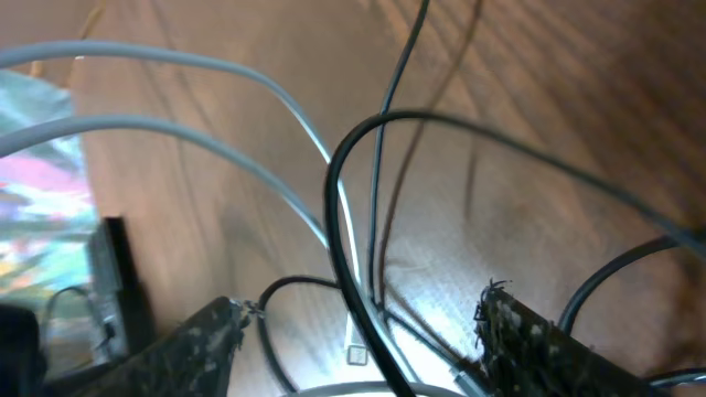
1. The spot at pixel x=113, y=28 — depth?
roughly 0.540 meters
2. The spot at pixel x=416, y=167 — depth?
roughly 0.230 meters
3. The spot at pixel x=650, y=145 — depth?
roughly 0.164 meters
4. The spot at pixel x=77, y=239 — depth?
roughly 0.981 meters
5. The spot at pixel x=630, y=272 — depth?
roughly 0.163 meters
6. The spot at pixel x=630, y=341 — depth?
roughly 0.161 meters
